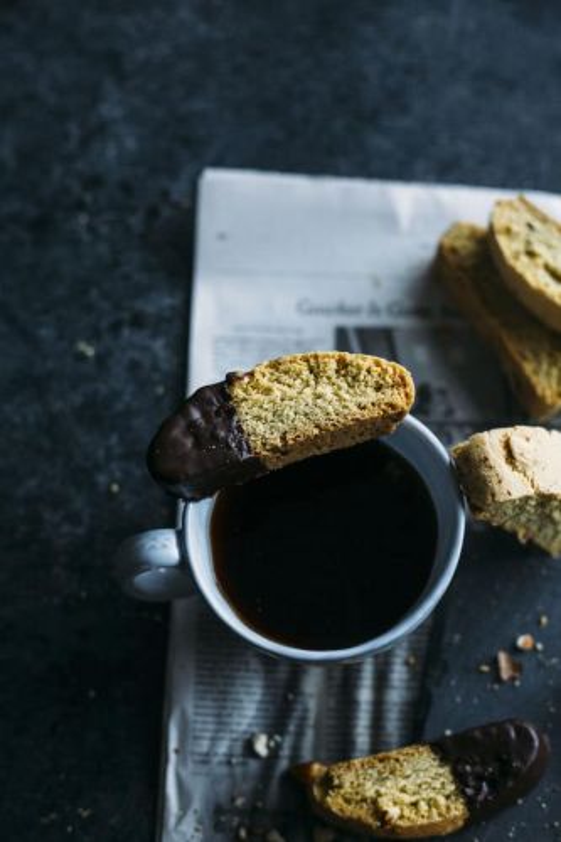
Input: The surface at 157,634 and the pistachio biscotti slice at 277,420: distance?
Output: Roughly 10.3 centimetres
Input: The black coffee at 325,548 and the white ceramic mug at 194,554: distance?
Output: Roughly 4.2 centimetres
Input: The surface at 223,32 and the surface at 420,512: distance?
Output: Roughly 22.4 centimetres
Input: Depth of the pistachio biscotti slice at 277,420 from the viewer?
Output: Roughly 45.8 centimetres
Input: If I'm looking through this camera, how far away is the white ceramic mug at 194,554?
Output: Roughly 46.3 centimetres
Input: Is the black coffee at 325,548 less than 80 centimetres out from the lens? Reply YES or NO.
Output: YES
